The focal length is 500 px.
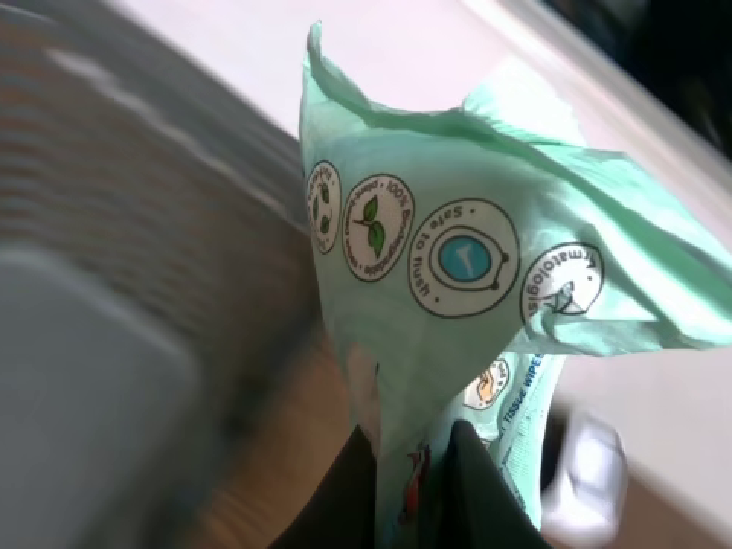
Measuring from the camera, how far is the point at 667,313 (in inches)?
3.25

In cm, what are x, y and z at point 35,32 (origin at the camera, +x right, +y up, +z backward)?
(-32.4, 23.8, -51.6)

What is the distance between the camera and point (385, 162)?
8.7 centimetres

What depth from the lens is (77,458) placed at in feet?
1.302

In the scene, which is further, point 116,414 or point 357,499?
point 116,414

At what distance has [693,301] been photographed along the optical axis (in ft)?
0.275

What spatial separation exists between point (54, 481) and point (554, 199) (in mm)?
431

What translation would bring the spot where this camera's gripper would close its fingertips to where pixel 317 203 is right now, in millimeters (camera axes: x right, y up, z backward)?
(-17, 47, -1)

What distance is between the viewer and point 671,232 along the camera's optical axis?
0.264 feet

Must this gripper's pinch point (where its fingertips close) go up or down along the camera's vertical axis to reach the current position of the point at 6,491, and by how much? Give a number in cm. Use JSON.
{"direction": "down", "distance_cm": 11.9}

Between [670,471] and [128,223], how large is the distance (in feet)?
2.558

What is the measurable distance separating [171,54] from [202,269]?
0.249 meters

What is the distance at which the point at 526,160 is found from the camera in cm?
8.4

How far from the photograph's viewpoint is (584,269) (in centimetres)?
8.0

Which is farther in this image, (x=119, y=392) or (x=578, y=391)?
(x=578, y=391)

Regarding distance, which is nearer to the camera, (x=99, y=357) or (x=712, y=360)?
(x=99, y=357)

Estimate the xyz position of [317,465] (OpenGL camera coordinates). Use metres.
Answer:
(-0.048, -0.194, -0.508)

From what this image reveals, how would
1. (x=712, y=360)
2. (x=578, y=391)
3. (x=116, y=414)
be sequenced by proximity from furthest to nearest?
(x=578, y=391), (x=712, y=360), (x=116, y=414)

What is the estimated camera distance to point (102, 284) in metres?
0.480

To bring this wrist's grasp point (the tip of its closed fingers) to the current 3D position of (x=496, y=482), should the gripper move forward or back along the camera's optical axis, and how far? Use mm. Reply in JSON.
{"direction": "back", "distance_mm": 28}

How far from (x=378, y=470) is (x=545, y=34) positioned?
0.466 m

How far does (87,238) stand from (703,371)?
68.3 centimetres

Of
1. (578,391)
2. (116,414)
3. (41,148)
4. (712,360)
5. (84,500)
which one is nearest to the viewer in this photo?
(84,500)

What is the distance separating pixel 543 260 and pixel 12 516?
0.428 m

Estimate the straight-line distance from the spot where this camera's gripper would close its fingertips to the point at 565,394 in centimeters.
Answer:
63.9

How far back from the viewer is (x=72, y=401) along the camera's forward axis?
0.417 meters

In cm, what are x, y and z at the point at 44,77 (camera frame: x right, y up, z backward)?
(-31.5, 19.5, -51.5)
